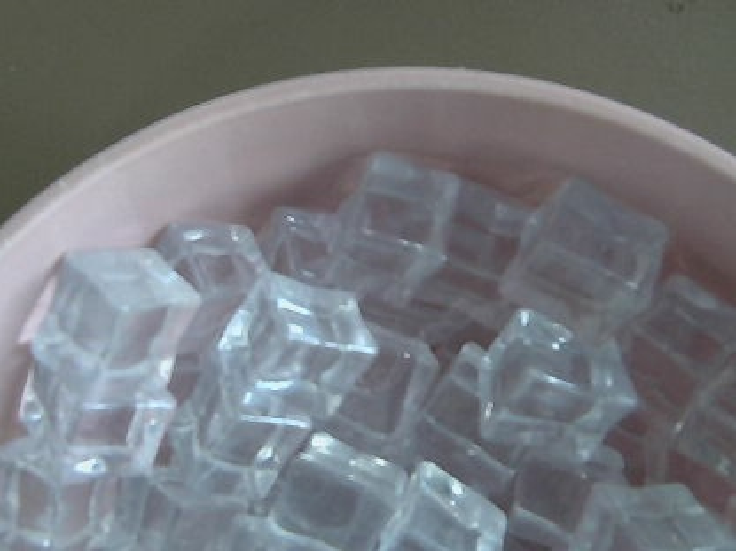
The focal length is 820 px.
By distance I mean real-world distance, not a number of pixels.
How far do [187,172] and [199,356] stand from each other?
3.9cm

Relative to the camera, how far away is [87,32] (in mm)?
240

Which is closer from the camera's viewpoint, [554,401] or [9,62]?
[554,401]

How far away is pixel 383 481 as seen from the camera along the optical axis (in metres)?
0.171

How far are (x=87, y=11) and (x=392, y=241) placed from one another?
0.135 meters

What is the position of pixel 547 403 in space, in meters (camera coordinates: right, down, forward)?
(0.036, 0.026, 0.167)

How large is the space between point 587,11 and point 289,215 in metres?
0.115

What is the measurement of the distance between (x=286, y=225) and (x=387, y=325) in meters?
0.030

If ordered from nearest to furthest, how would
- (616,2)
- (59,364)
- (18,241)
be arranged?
(18,241) → (59,364) → (616,2)

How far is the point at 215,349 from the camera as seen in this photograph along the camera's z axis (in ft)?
0.542

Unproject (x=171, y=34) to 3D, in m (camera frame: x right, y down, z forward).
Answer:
(-0.057, -0.070, 0.239)

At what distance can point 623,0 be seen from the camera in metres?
0.232

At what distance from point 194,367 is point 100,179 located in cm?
4.6

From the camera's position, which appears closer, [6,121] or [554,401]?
[554,401]

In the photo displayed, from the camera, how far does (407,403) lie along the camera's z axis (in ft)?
0.570

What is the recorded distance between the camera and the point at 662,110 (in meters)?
0.230

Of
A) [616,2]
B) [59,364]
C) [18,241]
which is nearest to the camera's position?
[18,241]

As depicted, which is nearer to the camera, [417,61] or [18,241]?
[18,241]

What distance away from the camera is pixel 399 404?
174mm

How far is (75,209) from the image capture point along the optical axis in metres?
0.143

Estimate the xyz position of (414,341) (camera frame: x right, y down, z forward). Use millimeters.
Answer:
(10, 14, 175)

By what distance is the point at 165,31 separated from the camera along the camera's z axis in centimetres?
23.9

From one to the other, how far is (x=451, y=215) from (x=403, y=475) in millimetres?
56
